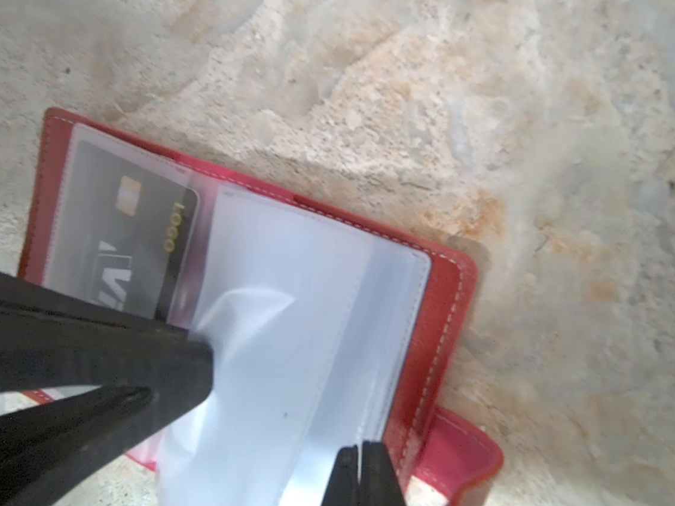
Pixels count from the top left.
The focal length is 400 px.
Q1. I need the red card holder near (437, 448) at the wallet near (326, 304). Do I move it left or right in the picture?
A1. Left

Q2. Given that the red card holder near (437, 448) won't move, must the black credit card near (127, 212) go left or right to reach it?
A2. Right

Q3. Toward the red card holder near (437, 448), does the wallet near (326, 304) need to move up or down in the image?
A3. Down

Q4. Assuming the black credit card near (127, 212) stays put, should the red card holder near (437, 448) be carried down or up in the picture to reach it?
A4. Up

